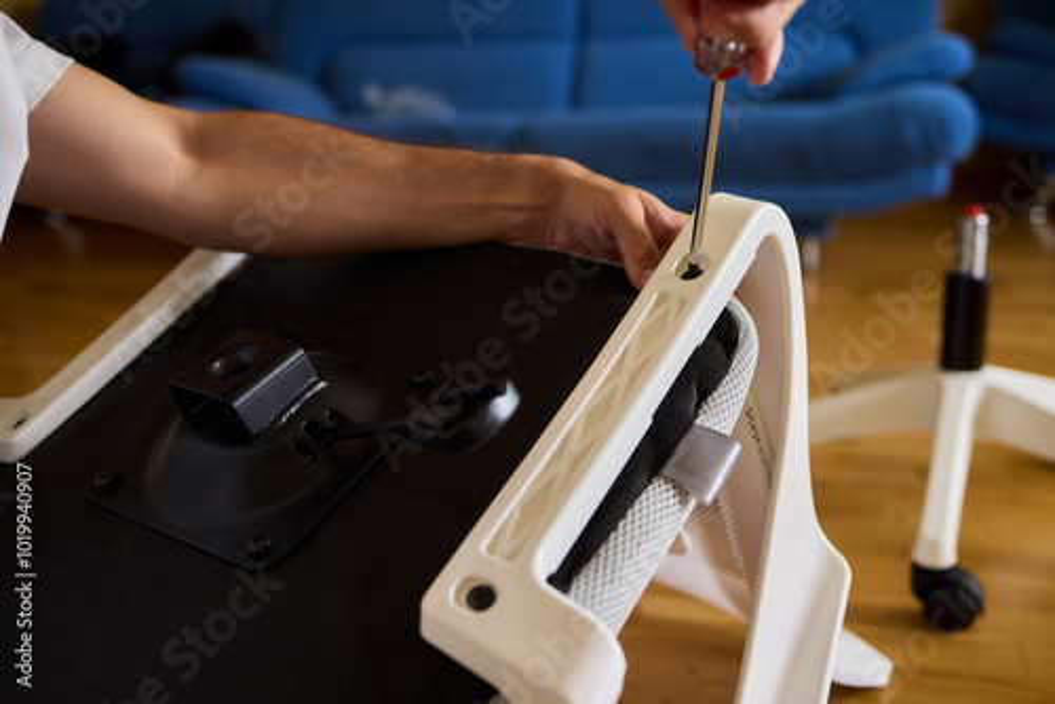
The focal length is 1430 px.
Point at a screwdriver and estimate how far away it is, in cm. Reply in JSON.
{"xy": [718, 72], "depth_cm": 89.7}
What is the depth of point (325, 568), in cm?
100.3
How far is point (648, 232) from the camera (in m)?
1.160
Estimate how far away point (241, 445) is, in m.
1.053
